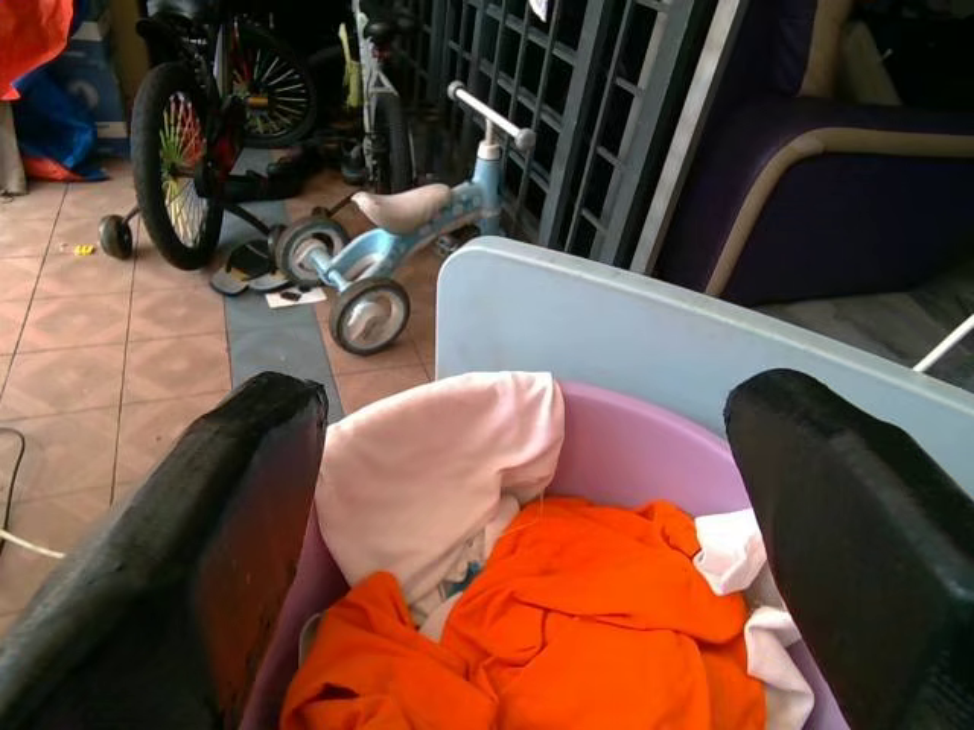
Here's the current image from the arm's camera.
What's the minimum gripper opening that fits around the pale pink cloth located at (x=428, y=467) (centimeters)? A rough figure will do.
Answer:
16 cm.
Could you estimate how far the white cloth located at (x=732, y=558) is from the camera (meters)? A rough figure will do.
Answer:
0.35 m.
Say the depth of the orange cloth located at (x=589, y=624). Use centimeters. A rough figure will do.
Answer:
34 cm.
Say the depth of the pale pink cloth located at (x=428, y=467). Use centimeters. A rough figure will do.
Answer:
39 cm.
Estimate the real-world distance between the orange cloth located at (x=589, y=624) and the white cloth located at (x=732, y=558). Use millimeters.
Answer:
90 mm.
